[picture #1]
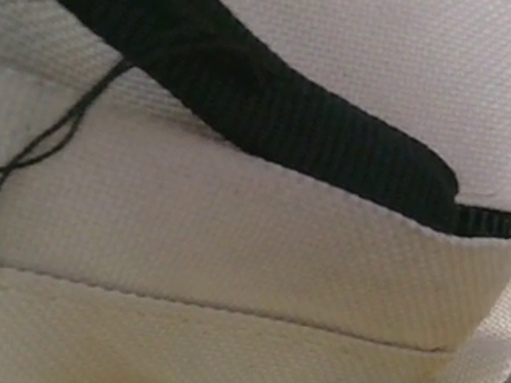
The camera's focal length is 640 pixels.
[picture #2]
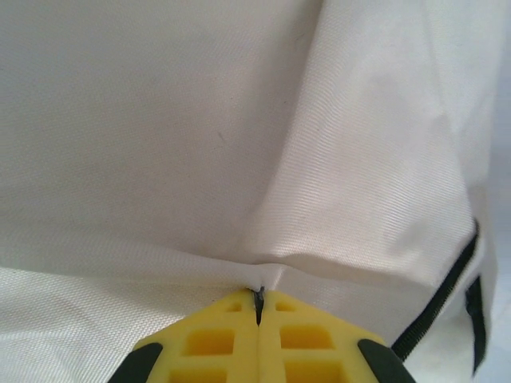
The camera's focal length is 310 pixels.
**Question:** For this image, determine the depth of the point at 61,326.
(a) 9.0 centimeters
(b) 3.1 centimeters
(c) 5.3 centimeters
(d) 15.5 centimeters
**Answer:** (a) 9.0 centimeters

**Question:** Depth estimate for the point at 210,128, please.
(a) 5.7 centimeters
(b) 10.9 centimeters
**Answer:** (b) 10.9 centimeters

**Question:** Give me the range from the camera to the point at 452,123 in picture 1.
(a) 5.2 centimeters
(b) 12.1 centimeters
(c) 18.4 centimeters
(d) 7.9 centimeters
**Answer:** (d) 7.9 centimeters

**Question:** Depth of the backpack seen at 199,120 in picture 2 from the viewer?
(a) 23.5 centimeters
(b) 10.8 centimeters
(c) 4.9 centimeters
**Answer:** (b) 10.8 centimeters

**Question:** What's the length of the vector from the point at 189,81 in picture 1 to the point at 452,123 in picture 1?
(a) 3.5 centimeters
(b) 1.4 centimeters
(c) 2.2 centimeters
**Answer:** (a) 3.5 centimeters

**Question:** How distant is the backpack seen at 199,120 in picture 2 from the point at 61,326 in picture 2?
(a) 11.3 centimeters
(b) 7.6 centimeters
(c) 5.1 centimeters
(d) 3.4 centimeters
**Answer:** (b) 7.6 centimeters

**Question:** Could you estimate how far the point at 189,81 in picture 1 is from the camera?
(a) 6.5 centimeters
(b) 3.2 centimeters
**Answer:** (a) 6.5 centimeters

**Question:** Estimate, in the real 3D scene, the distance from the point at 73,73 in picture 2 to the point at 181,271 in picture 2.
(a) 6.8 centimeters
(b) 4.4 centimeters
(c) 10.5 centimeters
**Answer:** (a) 6.8 centimeters

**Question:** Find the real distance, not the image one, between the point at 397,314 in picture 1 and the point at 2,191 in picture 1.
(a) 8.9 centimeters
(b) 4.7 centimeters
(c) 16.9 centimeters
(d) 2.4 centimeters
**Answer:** (b) 4.7 centimeters

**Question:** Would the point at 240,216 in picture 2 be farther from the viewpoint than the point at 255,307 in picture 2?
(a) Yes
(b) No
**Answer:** (a) Yes

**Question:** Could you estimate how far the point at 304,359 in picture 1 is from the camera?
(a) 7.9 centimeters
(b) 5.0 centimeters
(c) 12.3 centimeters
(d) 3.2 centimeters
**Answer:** (a) 7.9 centimeters

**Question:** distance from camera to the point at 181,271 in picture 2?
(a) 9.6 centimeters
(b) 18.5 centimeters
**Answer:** (a) 9.6 centimeters

